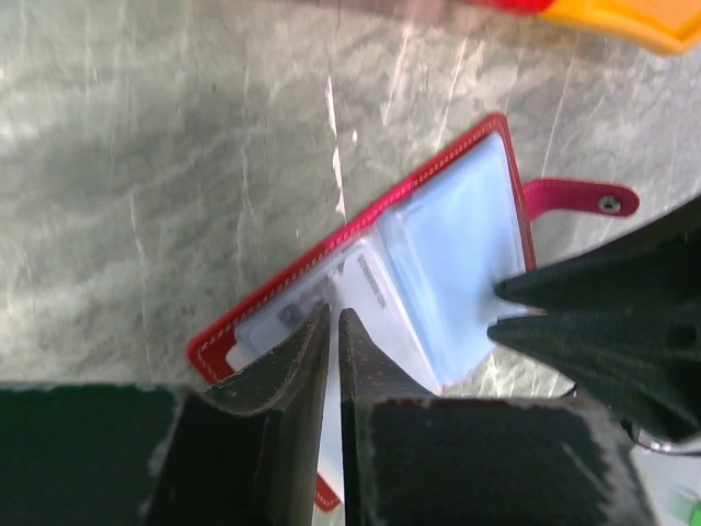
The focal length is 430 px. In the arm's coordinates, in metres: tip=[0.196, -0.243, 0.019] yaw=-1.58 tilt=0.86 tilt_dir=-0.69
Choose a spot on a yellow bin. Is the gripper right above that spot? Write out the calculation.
Yellow bin: pixel (665, 26)
Going straight down, the gripper lands at: (316, 308)
Error right in the image ≈ 0.148 m
Error up in the image ≈ 0.108 m
Image right, in the arm's axes = (cos(yaw), sin(yaw)) = (cos(-1.58), sin(-1.58)) = (-0.009, -1.000)
Image up, in the arm's axes = (-sin(yaw), cos(yaw)) = (1.000, -0.009)
Move = error right × image right + error up × image up = 0.148 × (-0.009, -1.000) + 0.108 × (1.000, -0.009) = (0.107, -0.149) m
Target = tip + move = (0.196, -0.243) + (0.107, -0.149) = (0.303, -0.392) m
Distance to move = √(0.107² + (-0.149)²) = 0.183 m
Lined up (within 0.02 m)? 0.183 ≥ 0.02, so no
